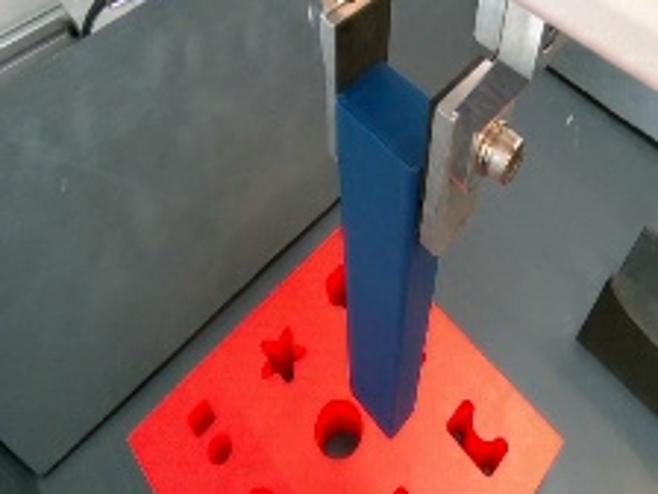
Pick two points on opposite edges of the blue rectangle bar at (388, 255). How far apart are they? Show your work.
Actual size ~ 14.9 cm
Endpoints: (382, 65), (395, 430)
Apparent size = sqrt((395 - 382)**2 + (430 - 65)**2) = 365 px
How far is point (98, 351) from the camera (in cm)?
38.5
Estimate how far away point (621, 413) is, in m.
0.392
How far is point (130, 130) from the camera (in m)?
0.389
